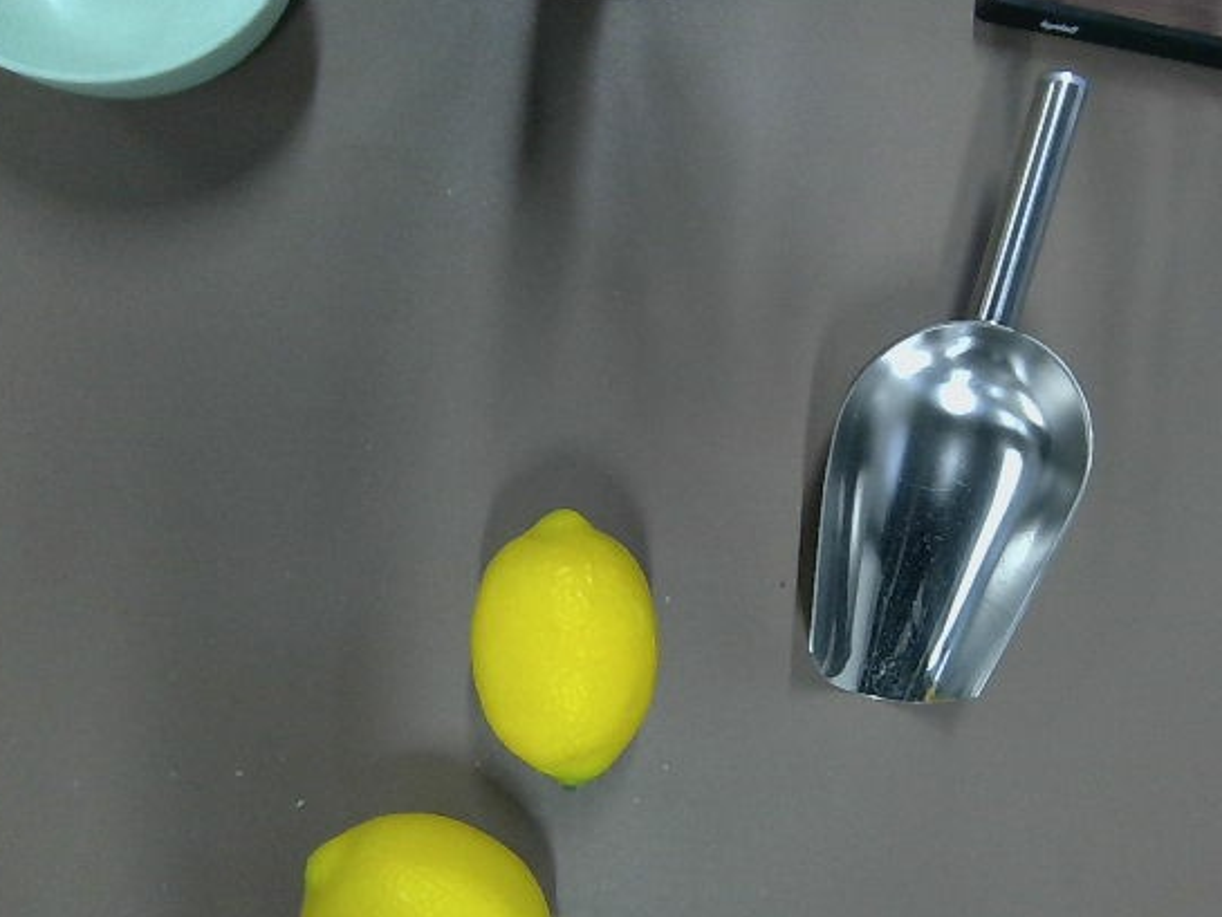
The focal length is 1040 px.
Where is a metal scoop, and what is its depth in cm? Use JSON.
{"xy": [960, 454], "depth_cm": 38.9}
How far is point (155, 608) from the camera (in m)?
0.373
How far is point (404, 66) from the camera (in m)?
0.394
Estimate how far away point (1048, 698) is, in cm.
42.0
